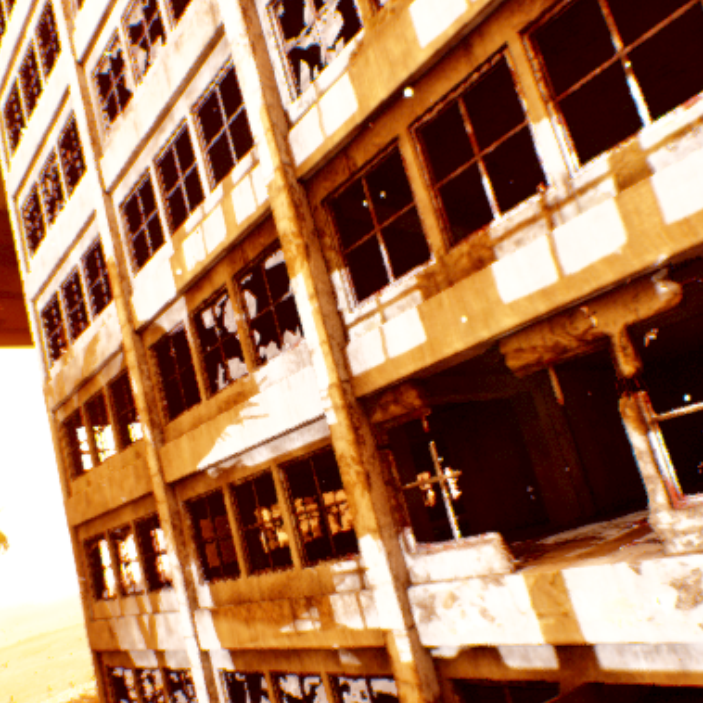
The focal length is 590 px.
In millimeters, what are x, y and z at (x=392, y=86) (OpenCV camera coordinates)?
(407, -2868, 7075)

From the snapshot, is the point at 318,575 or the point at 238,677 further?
the point at 238,677

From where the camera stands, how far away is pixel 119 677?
12.9 meters

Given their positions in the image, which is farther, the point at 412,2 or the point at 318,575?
the point at 318,575

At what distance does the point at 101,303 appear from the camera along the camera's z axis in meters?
16.5

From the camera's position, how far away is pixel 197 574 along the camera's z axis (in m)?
10.0

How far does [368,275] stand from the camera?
12.6 meters

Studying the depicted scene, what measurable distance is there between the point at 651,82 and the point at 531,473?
6.52 meters

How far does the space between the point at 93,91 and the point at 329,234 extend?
25.9 feet

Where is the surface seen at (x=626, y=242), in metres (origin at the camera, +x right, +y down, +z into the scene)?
(2.25, -0.86, 5.33)

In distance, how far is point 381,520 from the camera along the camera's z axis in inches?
271

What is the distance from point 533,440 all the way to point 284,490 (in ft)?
15.2

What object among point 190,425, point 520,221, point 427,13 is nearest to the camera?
point 520,221

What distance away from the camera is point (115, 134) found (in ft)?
39.2

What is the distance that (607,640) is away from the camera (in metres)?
5.23

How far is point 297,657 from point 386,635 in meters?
2.23

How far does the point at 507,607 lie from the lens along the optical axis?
5884mm

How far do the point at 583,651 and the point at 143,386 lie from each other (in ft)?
27.8

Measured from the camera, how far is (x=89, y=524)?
13.2 meters

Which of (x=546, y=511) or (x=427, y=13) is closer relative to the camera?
(x=427, y=13)

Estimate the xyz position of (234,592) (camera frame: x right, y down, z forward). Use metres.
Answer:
(-1.94, 4.00, 9.25)

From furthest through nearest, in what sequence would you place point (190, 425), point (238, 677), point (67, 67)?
point (238, 677), point (67, 67), point (190, 425)

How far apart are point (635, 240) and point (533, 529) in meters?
6.61
